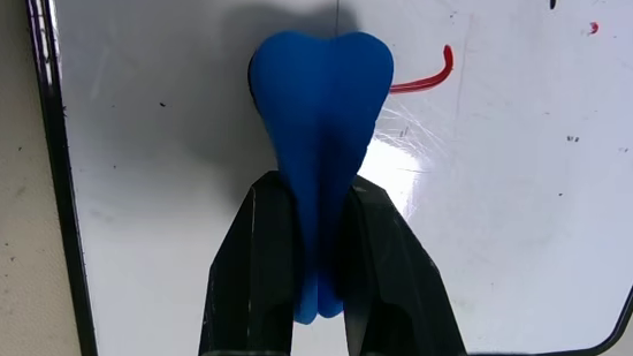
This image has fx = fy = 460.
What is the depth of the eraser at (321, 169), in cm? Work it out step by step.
Actual size ≈ 6.9 cm
Edge pixels: (321, 38), (321, 315)
Size in the image = 315 − 38 = 277 px
Depth = focal length × actual size ÷ size in the image = 460 × 6.9 ÷ 277 = 11.5 cm
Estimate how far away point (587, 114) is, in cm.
15.2
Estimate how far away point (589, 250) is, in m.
0.18
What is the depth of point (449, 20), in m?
0.13
